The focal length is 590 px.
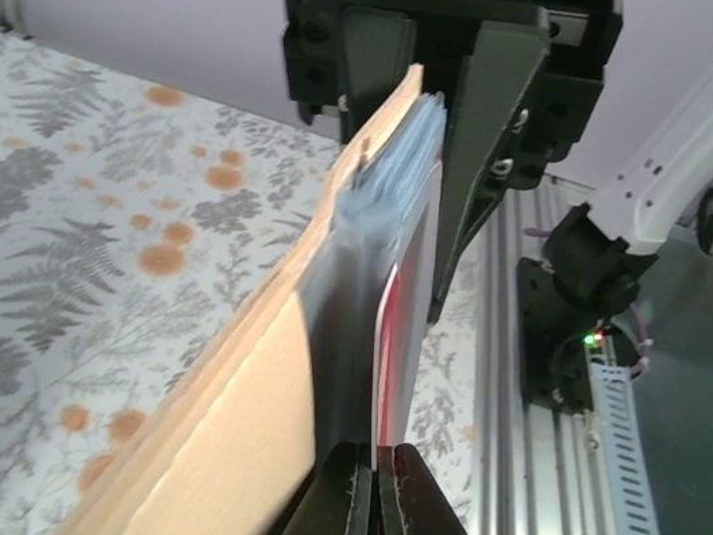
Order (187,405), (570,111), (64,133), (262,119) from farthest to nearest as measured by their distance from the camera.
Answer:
(262,119) → (64,133) → (570,111) → (187,405)

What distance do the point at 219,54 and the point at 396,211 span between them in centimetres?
78.4

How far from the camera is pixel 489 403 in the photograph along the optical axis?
536 mm

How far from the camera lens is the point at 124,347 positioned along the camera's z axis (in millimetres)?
482

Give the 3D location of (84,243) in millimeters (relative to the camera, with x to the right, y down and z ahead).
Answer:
(-254, -22, 548)

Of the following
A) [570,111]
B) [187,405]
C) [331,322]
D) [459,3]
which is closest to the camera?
[187,405]

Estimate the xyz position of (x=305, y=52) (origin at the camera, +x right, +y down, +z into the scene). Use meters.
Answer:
(-0.015, -0.065, 0.176)

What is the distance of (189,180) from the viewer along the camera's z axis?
64.6 cm

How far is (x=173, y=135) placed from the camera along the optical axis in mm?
697

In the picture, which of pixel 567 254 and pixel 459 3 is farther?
pixel 567 254

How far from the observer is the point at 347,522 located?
67 mm

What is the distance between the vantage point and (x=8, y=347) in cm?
45.7

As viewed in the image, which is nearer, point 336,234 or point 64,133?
point 336,234

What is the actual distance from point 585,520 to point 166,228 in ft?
1.522

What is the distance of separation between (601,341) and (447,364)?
0.192 m

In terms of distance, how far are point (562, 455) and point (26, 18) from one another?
87.5 centimetres

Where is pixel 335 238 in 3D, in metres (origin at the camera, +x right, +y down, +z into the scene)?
(-0.003, -0.004, 0.088)

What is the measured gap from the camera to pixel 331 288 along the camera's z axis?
87 mm

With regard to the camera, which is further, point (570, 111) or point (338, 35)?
point (570, 111)

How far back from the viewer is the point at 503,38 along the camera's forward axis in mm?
156

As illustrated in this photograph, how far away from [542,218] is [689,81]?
0.820 feet

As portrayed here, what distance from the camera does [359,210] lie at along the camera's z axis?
9.2 centimetres
